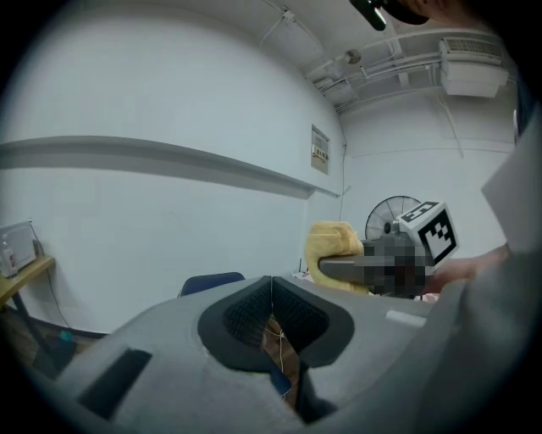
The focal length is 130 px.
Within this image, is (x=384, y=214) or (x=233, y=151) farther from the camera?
(x=384, y=214)

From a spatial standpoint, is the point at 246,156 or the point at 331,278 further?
the point at 246,156

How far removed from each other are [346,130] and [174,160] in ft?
7.810

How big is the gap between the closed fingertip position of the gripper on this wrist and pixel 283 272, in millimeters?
1390

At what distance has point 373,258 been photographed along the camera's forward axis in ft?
0.422

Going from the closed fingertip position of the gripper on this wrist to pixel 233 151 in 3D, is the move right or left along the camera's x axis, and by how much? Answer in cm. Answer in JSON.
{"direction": "left", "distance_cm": 25.2}

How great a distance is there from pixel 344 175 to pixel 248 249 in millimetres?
1785

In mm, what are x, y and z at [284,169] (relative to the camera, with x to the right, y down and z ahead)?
(111, -381, 1039)

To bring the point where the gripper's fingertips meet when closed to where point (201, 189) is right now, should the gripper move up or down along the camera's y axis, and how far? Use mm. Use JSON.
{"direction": "up", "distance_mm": 225}

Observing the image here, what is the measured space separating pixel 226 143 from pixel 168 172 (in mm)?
406

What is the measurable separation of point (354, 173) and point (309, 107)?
112.9 cm

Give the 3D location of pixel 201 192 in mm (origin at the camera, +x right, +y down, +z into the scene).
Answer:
(-471, -149, 783)

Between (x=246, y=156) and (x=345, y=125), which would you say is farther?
(x=345, y=125)

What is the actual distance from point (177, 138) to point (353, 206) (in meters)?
2.088

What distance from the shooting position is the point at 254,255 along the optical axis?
1098mm

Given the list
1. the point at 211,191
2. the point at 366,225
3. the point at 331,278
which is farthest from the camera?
the point at 366,225

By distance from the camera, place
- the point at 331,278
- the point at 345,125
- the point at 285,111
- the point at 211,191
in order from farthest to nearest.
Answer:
the point at 345,125
the point at 285,111
the point at 211,191
the point at 331,278

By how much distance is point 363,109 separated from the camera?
1.425 metres

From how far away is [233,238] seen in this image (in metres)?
0.958

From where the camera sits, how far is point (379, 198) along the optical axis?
1.411m

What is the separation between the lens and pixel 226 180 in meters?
0.887

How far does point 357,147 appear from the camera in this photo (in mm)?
1606

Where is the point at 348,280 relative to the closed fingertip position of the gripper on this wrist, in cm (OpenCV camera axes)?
(9.9, 3.8, 4.2)

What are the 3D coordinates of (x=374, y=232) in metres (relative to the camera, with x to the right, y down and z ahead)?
(1.161, 0.199, 1.207)

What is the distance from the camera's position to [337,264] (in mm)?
154

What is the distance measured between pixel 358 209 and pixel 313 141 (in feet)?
3.719

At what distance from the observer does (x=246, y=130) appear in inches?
30.69
